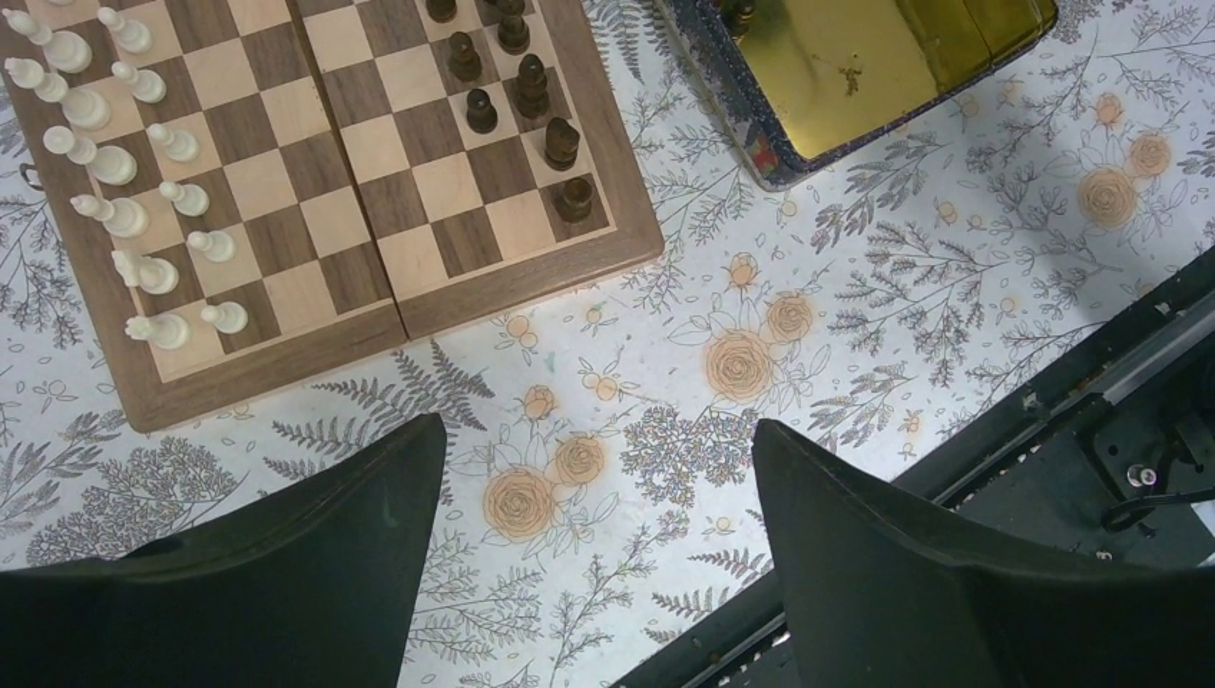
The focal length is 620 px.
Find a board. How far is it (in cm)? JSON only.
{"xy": [386, 211], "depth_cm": 31.8}
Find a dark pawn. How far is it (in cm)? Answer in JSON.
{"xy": [483, 113], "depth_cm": 30.9}
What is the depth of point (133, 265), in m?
0.282
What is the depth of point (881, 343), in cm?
36.6
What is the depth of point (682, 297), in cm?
35.6
